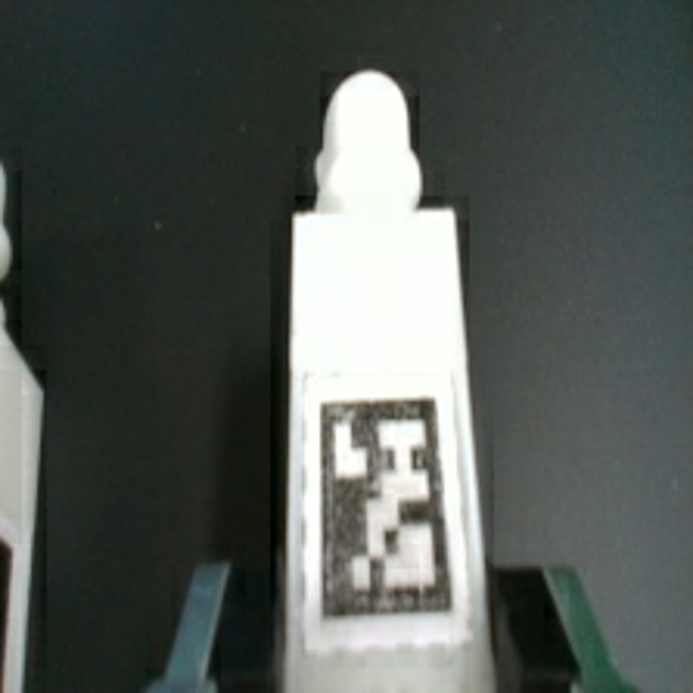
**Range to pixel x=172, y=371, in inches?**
4.5 in

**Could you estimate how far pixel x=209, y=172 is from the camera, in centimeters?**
12.9 cm

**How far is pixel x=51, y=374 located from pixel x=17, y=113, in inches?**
1.9 in

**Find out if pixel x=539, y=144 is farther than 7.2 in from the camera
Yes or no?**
no

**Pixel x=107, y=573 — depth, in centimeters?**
10.0 cm

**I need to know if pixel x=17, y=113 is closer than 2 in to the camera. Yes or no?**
no

